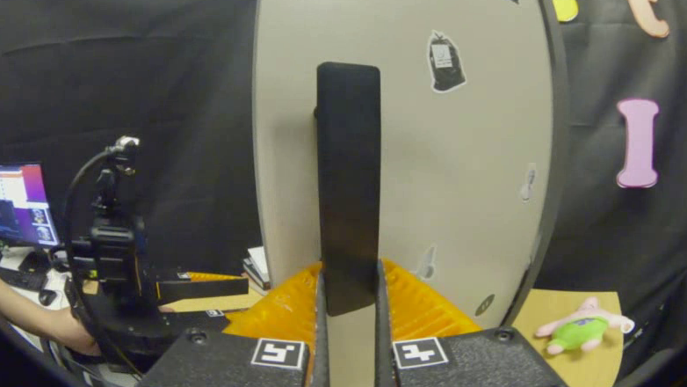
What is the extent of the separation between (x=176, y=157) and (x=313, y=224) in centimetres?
61.2

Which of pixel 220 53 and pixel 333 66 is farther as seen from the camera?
pixel 220 53

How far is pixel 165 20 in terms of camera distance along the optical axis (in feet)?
1.584

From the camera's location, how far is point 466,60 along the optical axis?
0.569ft

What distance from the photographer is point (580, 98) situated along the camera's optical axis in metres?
0.603

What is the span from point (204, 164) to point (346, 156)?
63.4 centimetres

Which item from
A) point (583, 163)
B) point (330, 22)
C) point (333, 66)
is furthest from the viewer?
point (583, 163)

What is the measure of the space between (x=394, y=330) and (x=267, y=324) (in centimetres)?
4.5

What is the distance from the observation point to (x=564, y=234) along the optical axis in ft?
2.307

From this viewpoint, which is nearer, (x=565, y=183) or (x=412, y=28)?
(x=412, y=28)

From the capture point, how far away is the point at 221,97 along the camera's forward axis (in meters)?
0.624

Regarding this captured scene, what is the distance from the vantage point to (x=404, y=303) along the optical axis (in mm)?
106

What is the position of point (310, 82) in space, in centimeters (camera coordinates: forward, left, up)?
(13.1, 1.7, 6.3)

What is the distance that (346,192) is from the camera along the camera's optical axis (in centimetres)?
12.2

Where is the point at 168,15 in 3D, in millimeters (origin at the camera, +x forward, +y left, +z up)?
(480, 464, 494)

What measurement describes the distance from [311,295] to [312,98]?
0.349ft

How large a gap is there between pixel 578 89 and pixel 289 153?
3.119ft

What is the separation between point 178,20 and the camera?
0.503m

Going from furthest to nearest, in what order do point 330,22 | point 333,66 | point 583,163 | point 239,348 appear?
point 583,163 > point 330,22 > point 333,66 > point 239,348

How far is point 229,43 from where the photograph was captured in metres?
0.595

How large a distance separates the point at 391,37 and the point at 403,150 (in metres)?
0.080

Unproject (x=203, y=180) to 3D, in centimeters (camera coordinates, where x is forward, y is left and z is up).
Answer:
(65.2, 35.2, 2.6)

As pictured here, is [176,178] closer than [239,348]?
No
